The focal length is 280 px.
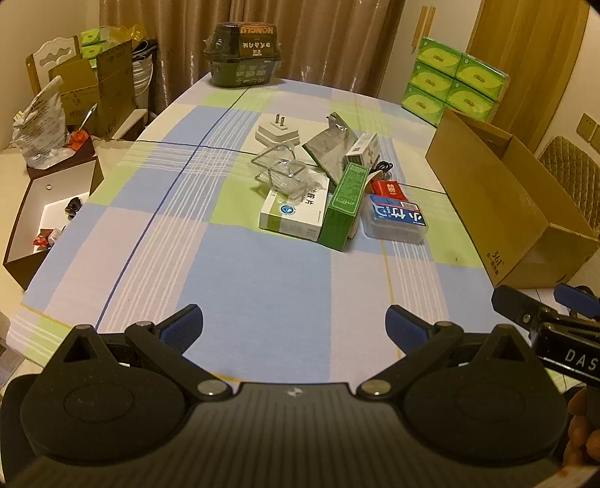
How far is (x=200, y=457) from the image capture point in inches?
1.49

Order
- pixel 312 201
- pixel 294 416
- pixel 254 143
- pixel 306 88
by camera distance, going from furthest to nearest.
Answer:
pixel 306 88 > pixel 254 143 > pixel 312 201 > pixel 294 416

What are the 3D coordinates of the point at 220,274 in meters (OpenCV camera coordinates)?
(-0.077, 0.035, 0.279)

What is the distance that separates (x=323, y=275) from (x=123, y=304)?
0.210 meters

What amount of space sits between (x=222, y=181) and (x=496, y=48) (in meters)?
0.927

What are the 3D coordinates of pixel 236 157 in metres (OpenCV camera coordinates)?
(-0.094, -0.133, 0.428)

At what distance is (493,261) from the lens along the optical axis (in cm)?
33.0

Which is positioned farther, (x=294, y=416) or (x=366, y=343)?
(x=366, y=343)

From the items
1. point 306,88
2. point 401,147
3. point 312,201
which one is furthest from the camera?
point 306,88

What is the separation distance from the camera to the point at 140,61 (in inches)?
42.26

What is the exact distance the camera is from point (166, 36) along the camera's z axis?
1.179 m

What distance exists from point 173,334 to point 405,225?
0.308 meters

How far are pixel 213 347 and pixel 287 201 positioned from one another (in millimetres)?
186

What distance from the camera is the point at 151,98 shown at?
141.8cm

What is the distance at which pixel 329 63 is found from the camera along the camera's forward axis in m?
1.383

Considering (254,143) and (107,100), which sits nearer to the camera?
(254,143)

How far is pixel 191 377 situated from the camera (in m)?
0.063

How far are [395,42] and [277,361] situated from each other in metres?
1.588

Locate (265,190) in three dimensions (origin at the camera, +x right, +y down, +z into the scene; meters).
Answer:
(-0.041, -0.068, 0.379)

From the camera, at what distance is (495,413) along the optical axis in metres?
0.041

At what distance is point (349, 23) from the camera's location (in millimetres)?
1183

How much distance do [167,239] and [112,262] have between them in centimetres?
7.0
